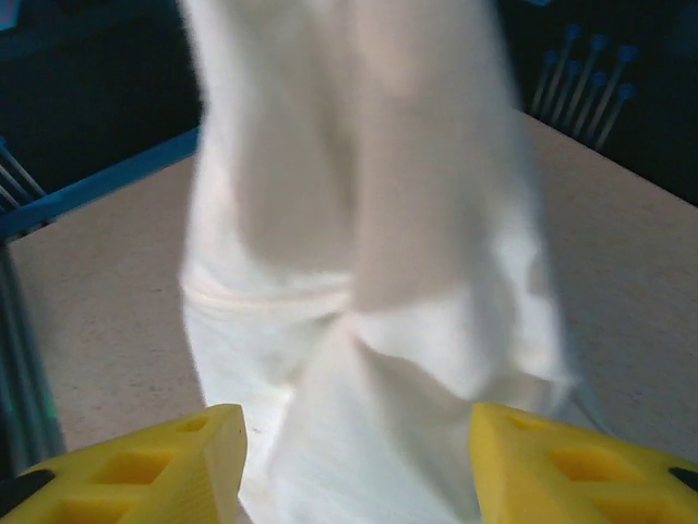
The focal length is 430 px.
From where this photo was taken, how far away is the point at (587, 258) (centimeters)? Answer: ~47.1 cm
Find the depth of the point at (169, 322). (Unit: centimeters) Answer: ~46.3 cm
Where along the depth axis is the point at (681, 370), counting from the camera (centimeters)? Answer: ~38.9 cm
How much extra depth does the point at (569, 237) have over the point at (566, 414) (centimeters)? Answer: ~11.4 cm
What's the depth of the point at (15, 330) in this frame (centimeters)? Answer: ~47.3 cm
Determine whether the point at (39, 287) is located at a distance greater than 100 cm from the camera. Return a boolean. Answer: False
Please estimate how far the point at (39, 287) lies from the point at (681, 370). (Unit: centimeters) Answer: ~69.1 cm
